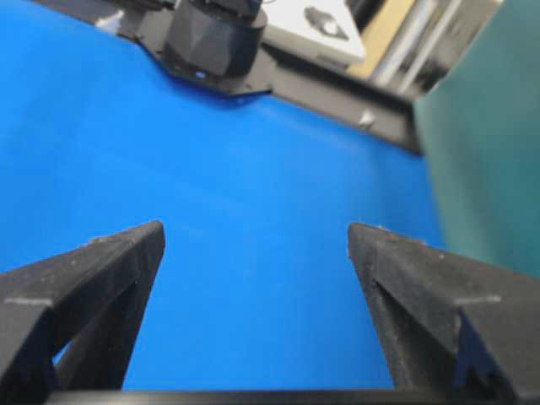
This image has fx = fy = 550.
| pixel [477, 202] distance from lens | 0.685 metres. |
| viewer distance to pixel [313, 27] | 1.130 metres. |
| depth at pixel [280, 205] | 0.618 metres. |
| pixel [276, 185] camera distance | 0.640 metres. |
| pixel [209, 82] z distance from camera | 0.703 metres. |
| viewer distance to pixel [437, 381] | 0.114 metres. |
